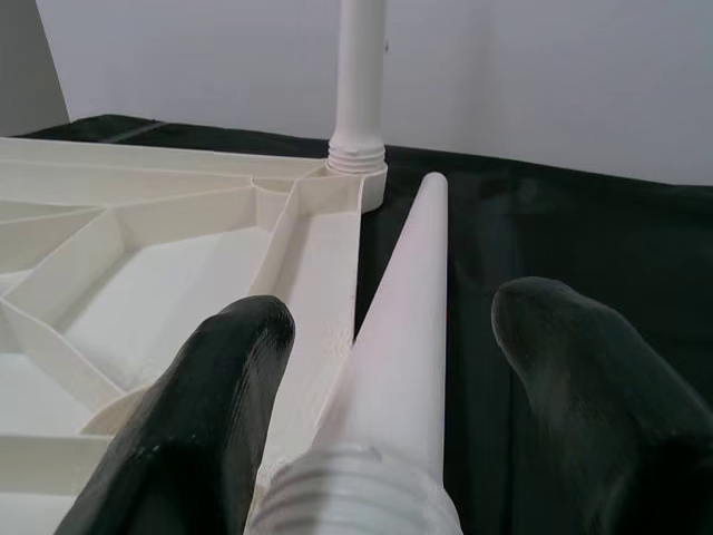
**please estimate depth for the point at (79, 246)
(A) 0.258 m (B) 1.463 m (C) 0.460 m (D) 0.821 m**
A

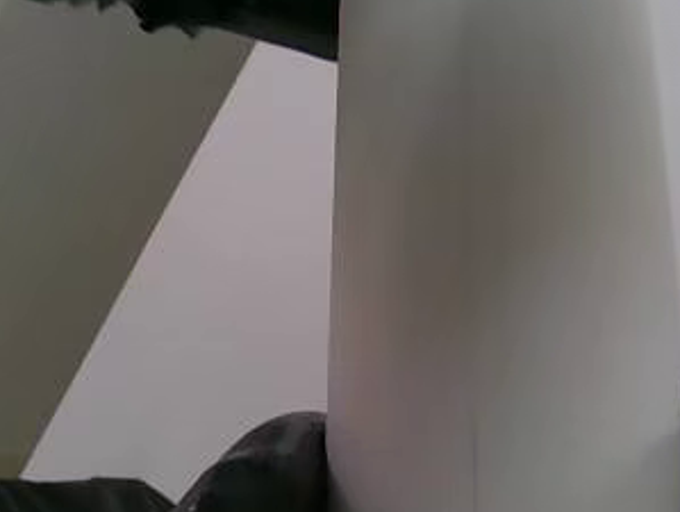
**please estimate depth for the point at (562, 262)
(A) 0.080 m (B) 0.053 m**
A

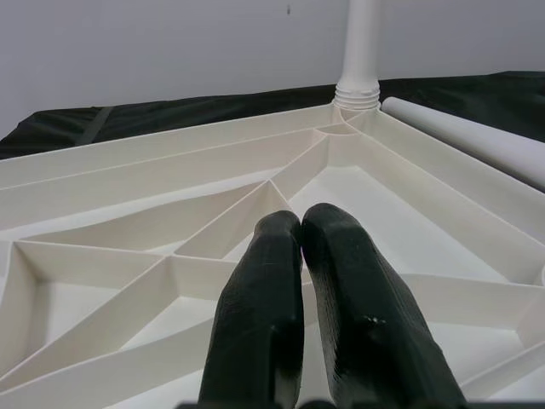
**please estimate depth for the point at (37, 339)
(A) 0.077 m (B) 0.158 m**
B

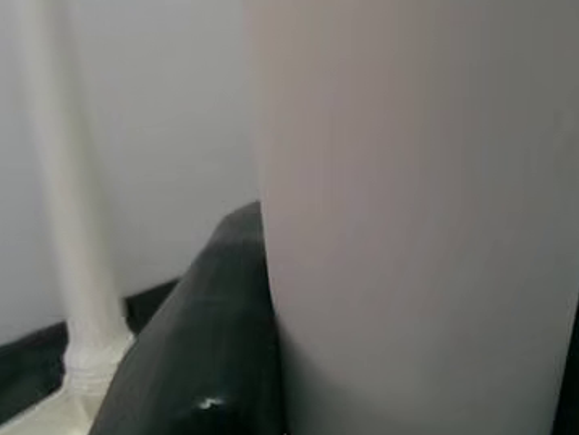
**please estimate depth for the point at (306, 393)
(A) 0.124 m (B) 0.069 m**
B

